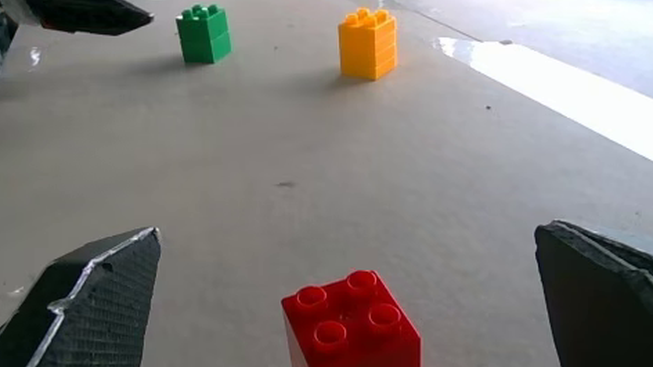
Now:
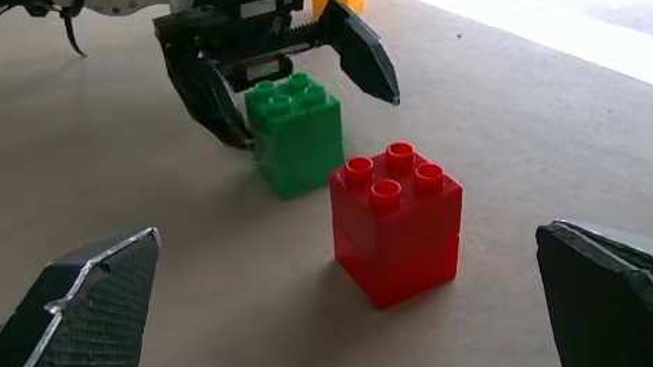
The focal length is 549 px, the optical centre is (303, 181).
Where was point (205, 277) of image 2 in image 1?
out of view
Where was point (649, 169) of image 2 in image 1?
out of view
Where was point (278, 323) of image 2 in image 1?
out of view
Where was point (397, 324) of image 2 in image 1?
out of view
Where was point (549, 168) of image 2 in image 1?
hidden
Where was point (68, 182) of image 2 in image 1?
[55, 252]
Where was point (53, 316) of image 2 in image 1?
on the gripper
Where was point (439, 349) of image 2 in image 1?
out of view
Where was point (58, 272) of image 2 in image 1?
on the gripper
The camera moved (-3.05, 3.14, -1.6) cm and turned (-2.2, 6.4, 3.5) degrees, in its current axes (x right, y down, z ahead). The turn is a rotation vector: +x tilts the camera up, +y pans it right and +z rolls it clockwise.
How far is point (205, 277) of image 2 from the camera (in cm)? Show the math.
In image 1: out of view, so can't triangulate
Depth ≈ 19.3 cm
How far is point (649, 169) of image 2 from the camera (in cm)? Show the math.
In image 1: out of view, so can't triangulate
Depth ≈ 21.8 cm
